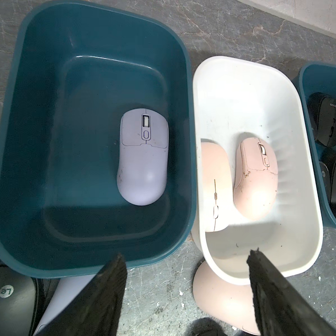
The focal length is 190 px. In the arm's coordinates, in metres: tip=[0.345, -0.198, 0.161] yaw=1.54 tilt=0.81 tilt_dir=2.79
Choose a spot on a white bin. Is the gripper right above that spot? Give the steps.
White bin: pixel (306, 226)
Spot straight below the gripper: (158, 245)
Offset right in the picture ≈ 0.191 m
Offset up in the picture ≈ 0.013 m
Picture right, in the arm's axes = (cos(yaw), sin(yaw)) = (cos(1.54), sin(1.54)) = (0.031, 1.000)
Picture up, in the arm's axes = (-sin(yaw), cos(yaw)) = (-1.000, 0.031)
Move = offset right × picture right + offset up × picture up = 0.191 × (0.031, 1.000) + 0.013 × (-1.000, 0.031) = (-0.007, 0.191) m
New position = tip + move = (0.345, -0.198) + (-0.007, 0.191) = (0.338, -0.007) m
Length of the move = √((-0.007)² + 0.191²) = 0.191 m
Lined up (within 0.02 m)? 0.191 ≥ 0.02, so no
